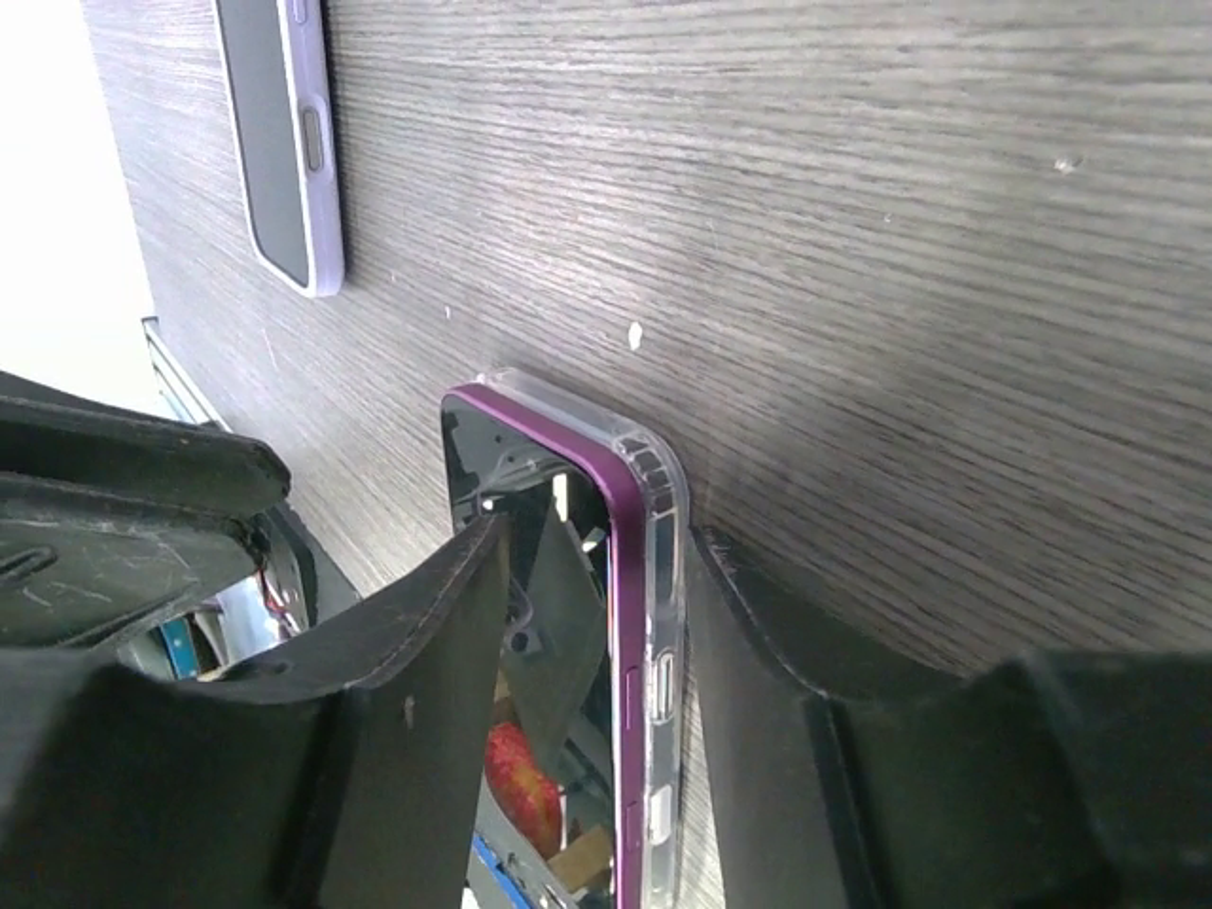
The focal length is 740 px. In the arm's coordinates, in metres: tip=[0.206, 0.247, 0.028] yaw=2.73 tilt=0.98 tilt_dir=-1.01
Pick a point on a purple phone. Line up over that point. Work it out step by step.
Purple phone: at (570, 493)
Where the gripper would land: (594, 543)
Gap right in the picture ≈ -0.003 m
Gap up in the picture ≈ 0.010 m
Picture right, in the arm's axes = (cos(yaw), sin(yaw)) = (cos(2.73), sin(2.73)) = (-0.916, 0.400)
Picture up, in the arm's axes = (-sin(yaw), cos(yaw)) = (-0.400, -0.916)
Move = gap right * picture right + gap up * picture up = -0.003 * (-0.916, 0.400) + 0.010 * (-0.400, -0.916) = (-0.001, -0.010) m
Target = tip + move = (0.206, 0.247) + (-0.001, -0.010) = (0.205, 0.237) m
Distance to move = sqrt((-0.001)^2 + (-0.010)^2) = 0.010 m
Lined up before the move (within 0.02 m)? 0.010 < 0.02, so yes
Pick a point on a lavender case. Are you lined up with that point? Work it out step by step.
Lavender case: at (629, 463)
Where the gripper would land: (594, 543)
Gap right in the picture ≈ 0.005 m
Gap up in the picture ≈ 0.018 m
Picture right, in the arm's axes = (cos(yaw), sin(yaw)) = (cos(2.73), sin(2.73)) = (-0.916, 0.400)
Picture up, in the arm's axes = (-sin(yaw), cos(yaw)) = (-0.400, -0.916)
Move = gap right * picture right + gap up * picture up = 0.005 * (-0.916, 0.400) + 0.018 * (-0.400, -0.916) = (-0.012, -0.014) m
Target = tip + move = (0.206, 0.247) + (-0.012, -0.014) = (0.194, 0.233) m
Distance to move = sqrt((-0.012)^2 + (-0.014)^2) = 0.018 m
Lined up (within 0.02 m)? 0.018 < 0.02, so yes
